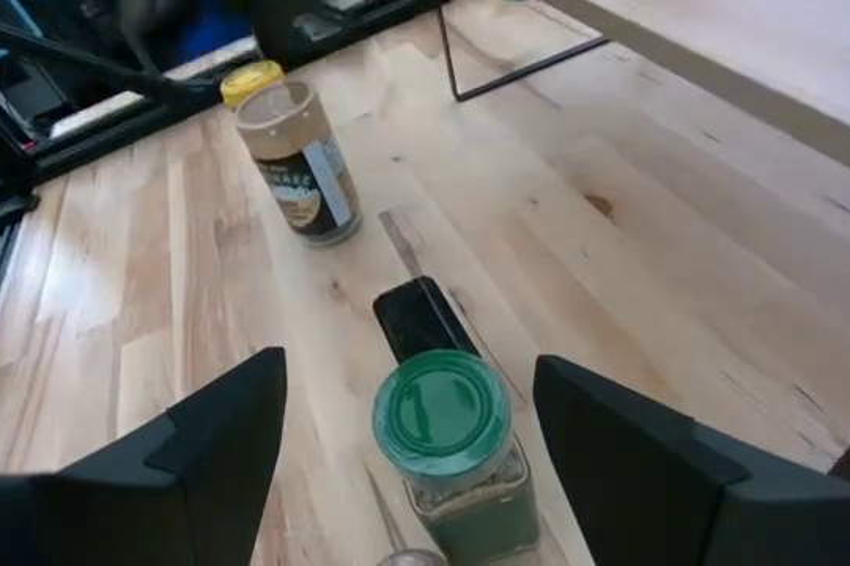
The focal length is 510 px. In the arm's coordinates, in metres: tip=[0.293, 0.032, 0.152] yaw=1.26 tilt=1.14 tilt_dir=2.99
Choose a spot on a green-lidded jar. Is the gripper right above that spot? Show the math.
Green-lidded jar: pixel (457, 433)
Where the gripper would land: (468, 483)
Error right in the picture ~ 0.000 m
Error up in the picture ~ 0.014 m
Picture right, in the arm's axes = (cos(yaw), sin(yaw)) = (cos(1.26), sin(1.26)) = (0.306, 0.952)
Picture up, in the arm's axes = (-sin(yaw), cos(yaw)) = (-0.952, 0.306)
Move = error right * picture right + error up * picture up = 0.000 * (0.306, 0.952) + 0.014 * (-0.952, 0.306) = (-0.013, 0.004) m
New position = tip + move = (0.293, 0.032) + (-0.013, 0.004) = (0.280, 0.036) m
Length of the move = sqrt((-0.013)**2 + 0.004**2) = 0.014 m
Lined up (within 0.02 m)? 0.014 < 0.02, so yes
